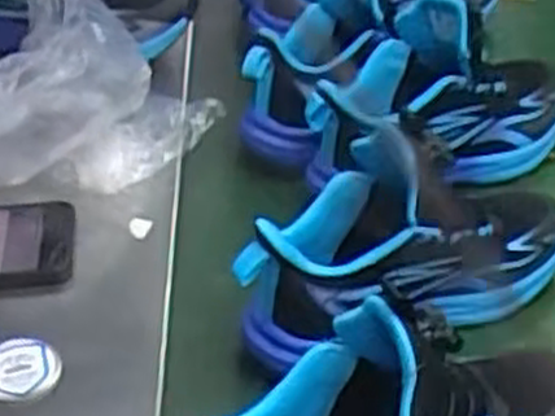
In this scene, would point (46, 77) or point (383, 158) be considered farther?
point (46, 77)

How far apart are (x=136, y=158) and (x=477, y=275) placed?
27.7 cm

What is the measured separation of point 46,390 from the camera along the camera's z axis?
0.619 meters

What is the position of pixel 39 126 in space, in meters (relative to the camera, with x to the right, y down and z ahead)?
(-0.174, -0.060, 0.741)

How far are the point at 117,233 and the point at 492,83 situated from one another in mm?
301

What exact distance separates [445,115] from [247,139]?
0.529 ft

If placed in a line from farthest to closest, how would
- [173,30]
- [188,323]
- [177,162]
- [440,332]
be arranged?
[173,30] → [177,162] → [188,323] → [440,332]

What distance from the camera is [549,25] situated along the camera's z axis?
1042 millimetres

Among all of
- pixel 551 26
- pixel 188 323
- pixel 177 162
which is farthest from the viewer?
pixel 551 26

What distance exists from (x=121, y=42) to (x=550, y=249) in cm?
39.3

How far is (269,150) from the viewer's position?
813 millimetres

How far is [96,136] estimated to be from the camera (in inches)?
32.17

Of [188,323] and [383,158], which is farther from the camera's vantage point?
[188,323]

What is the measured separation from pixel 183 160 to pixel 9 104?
15.3cm

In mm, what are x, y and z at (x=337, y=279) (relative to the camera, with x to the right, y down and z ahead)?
(35, 41, 599)

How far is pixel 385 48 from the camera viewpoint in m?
0.787

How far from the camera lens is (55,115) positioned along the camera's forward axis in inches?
29.30

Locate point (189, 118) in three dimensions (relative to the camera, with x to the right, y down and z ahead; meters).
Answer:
(-0.071, -0.073, 0.833)

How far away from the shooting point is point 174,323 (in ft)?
2.335

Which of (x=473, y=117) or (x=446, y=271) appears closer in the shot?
(x=446, y=271)

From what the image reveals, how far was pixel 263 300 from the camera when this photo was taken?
612 mm

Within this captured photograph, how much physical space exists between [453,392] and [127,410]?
0.200m

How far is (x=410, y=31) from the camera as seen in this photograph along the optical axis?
2.575ft
